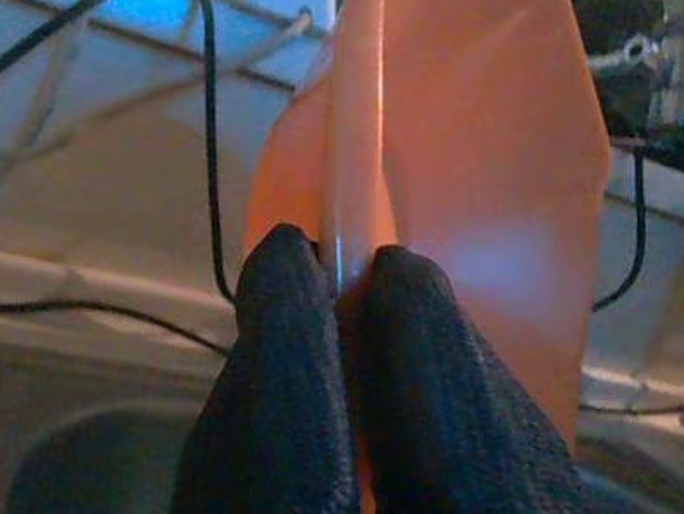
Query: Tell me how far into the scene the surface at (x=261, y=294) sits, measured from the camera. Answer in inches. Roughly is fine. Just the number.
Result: 3
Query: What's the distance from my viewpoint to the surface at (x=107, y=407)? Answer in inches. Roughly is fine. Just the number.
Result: 15
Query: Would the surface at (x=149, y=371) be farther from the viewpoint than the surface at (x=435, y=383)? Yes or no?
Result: yes
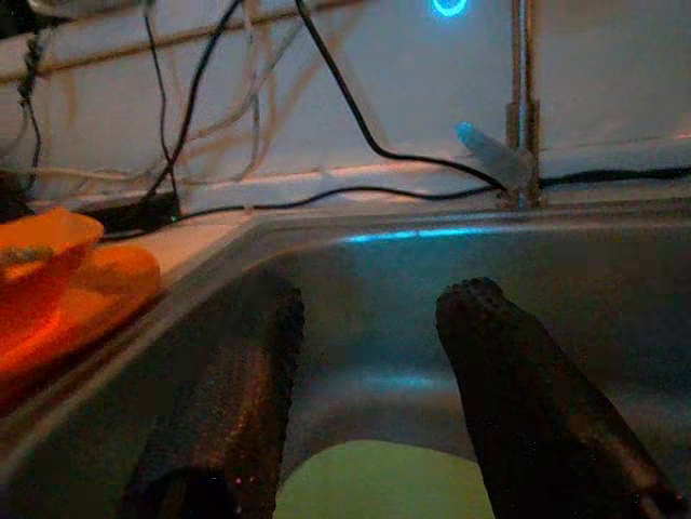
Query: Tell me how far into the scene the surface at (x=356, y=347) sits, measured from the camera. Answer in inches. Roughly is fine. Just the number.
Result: 16
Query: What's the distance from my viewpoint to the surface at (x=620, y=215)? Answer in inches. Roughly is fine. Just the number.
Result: 13
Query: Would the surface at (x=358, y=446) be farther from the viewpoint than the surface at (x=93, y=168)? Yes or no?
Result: no
